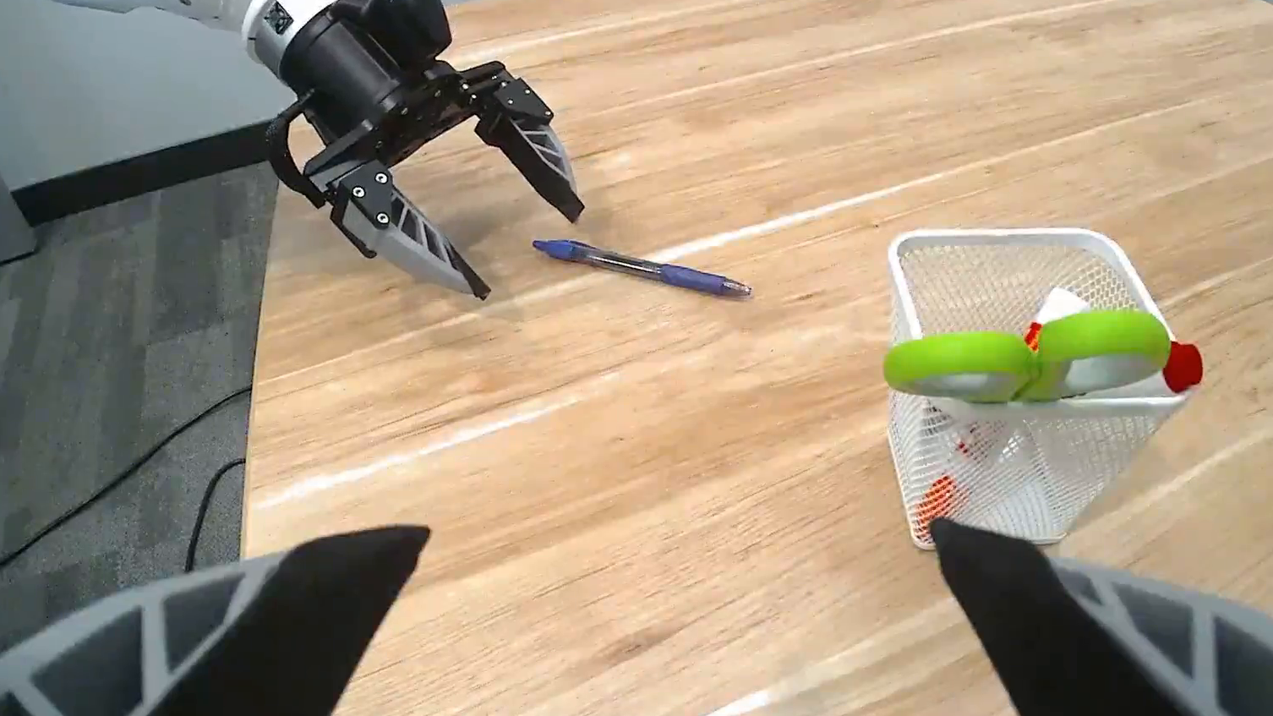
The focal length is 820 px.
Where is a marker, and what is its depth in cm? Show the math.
Location: (560, 250)
Opposite edges: (534, 242), (750, 292)
Size in the image = sqrt((750 - 534)**2 + (292 - 242)**2) = 222 px
Actual size ~ 14.0 cm
Depth = focal length * actual size / size in the image = 820 * 14.0 / 222 = 51.7 cm
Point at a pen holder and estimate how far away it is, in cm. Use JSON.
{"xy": [1018, 472], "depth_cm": 30.1}
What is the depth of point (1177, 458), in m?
0.379
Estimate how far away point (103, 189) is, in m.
1.946
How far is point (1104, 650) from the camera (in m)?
0.077
